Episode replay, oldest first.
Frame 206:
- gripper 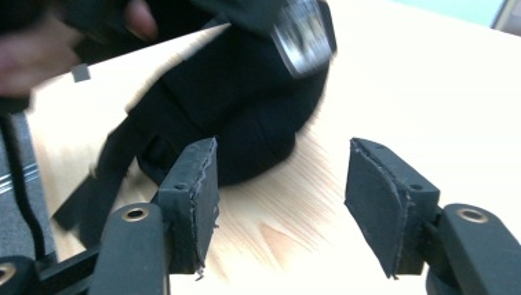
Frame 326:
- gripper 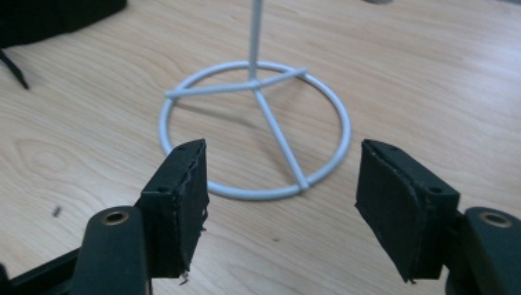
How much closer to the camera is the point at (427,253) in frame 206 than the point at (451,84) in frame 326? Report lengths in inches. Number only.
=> 7.6
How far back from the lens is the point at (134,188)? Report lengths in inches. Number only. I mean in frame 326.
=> 7.0
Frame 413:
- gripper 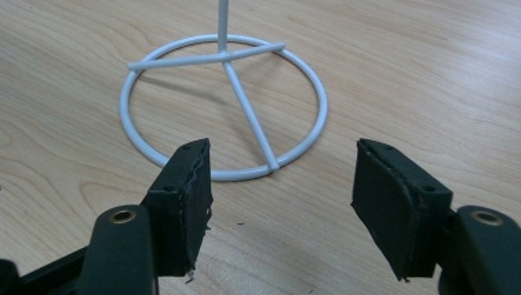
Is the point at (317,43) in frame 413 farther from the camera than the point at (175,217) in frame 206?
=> Yes.
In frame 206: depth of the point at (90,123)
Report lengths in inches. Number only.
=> 12.6
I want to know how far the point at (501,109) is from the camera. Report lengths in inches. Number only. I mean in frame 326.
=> 9.6
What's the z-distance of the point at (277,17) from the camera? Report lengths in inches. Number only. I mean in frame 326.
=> 12.8
